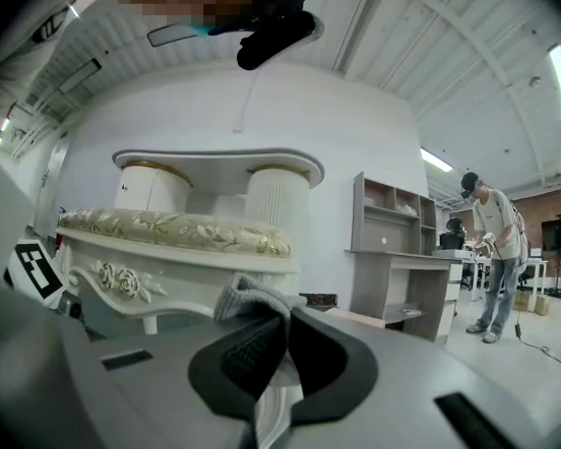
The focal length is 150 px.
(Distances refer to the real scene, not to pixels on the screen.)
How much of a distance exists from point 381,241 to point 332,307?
0.640m

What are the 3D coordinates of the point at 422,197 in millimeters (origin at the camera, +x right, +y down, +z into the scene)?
(1259, -259, 1063)

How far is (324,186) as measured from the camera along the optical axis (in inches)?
44.53

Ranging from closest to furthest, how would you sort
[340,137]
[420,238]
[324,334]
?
[324,334] → [420,238] → [340,137]

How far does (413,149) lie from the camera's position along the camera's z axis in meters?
1.289

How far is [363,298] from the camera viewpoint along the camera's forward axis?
845 mm

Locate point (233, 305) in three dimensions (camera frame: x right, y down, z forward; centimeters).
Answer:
(-3.0, 5.0, 8.7)

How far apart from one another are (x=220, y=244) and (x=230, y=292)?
0.131ft

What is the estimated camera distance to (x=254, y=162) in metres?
0.589

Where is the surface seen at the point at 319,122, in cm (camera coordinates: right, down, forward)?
(34.2, -92.6, 123.0)

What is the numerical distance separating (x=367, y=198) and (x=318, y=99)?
1109 mm

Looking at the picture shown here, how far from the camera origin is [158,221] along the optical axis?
118 mm

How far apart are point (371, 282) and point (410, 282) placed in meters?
0.636

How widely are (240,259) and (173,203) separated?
78.8 cm

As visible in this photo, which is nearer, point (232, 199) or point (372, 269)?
point (372, 269)

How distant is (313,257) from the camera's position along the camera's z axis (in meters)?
1.041

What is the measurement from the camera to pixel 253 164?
60.8 centimetres

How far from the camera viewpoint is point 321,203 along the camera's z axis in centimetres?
110.7

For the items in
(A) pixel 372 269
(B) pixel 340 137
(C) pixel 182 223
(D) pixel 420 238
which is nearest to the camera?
(C) pixel 182 223

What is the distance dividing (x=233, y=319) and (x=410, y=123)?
2.467m

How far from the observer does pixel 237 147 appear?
3.747ft

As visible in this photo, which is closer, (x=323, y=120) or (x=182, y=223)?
(x=182, y=223)

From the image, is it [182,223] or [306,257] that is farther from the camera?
[306,257]
